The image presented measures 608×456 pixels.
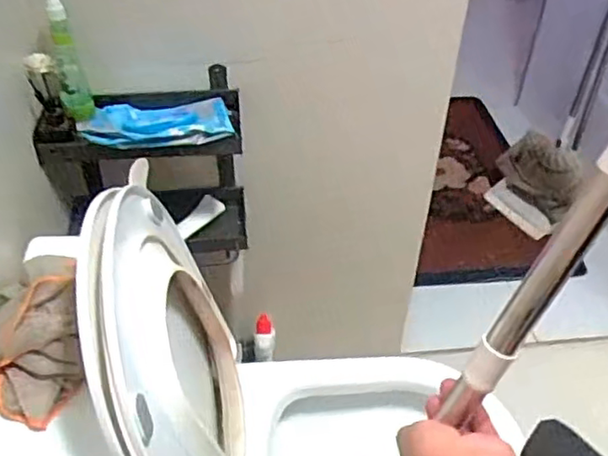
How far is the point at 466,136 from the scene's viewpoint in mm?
2068

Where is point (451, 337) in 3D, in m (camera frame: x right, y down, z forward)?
(0.382, 0.284, 1.617)

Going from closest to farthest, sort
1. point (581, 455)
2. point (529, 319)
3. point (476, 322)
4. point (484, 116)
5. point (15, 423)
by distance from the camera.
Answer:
point (581, 455) < point (529, 319) < point (15, 423) < point (476, 322) < point (484, 116)

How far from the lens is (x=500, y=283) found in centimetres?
164.9

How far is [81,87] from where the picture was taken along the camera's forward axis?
94.4cm

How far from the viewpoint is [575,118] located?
66.11 inches

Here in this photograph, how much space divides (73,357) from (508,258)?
141.5 centimetres

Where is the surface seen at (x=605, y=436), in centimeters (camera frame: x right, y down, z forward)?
(66.6, 46.0, 137.9)

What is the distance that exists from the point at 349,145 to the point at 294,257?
0.329m

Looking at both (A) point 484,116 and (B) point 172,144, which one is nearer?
(B) point 172,144

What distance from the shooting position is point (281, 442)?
1053 mm

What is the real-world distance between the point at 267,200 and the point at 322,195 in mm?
154

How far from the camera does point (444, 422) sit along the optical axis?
19.56 inches

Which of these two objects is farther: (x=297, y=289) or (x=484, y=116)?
(x=484, y=116)

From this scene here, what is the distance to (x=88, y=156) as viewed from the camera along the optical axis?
94.8 centimetres

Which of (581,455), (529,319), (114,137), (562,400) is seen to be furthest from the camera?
(562,400)

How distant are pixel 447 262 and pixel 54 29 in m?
1.257

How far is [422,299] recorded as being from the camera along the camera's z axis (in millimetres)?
1638

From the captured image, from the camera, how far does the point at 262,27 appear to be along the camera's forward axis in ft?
4.150

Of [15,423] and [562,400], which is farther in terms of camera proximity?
[562,400]

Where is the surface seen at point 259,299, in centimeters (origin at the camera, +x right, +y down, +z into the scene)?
(-11.5, 18.7, 162.7)

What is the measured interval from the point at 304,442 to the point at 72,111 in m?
0.647

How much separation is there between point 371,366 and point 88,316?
21.79 inches
